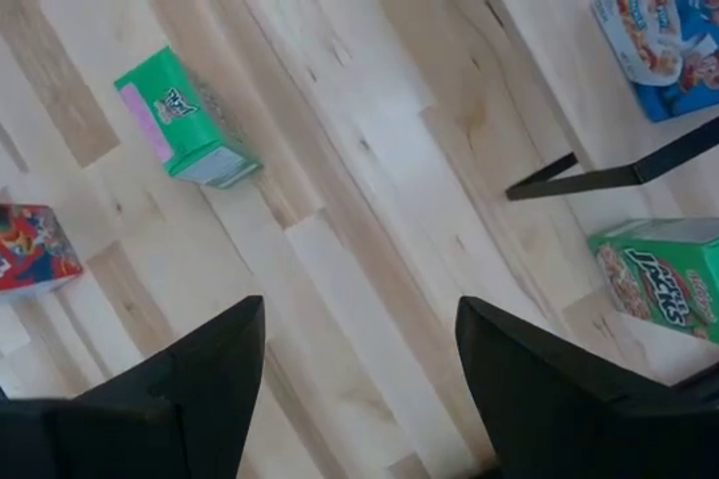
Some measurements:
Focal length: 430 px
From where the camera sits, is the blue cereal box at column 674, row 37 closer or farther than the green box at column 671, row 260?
Closer
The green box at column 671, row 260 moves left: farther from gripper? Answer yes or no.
No
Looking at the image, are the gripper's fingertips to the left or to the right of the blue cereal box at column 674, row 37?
Left
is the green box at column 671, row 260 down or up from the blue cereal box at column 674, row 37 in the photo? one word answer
Down
